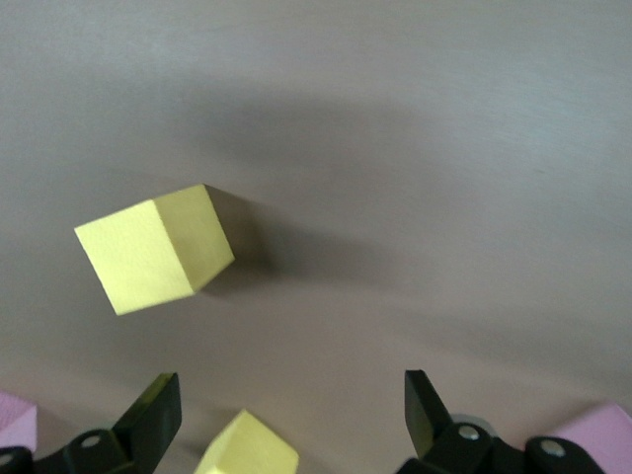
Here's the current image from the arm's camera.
For it to be horizontally centred in the picture, the pink block near (x=18, y=414) would have to travel to the right.
the depth move for the pink block near (x=18, y=414) to reach the yellow block near (x=159, y=249), relative to the camera, is closer
The gripper lines up with the yellow block near (x=159, y=249) by moving to the left.
The vertical direction in the picture that takes the yellow block near (x=159, y=249) to the pink block near (x=18, y=414) is down.
